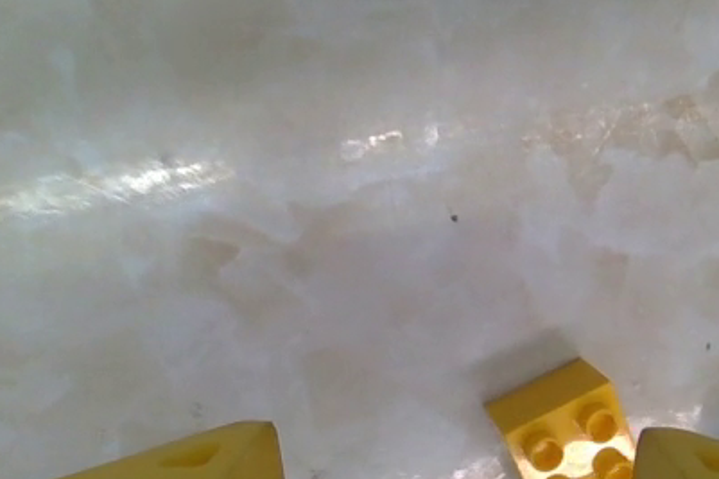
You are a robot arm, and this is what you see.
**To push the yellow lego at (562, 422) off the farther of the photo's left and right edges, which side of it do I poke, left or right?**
right

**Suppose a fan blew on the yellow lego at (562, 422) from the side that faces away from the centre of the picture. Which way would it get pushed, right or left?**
left

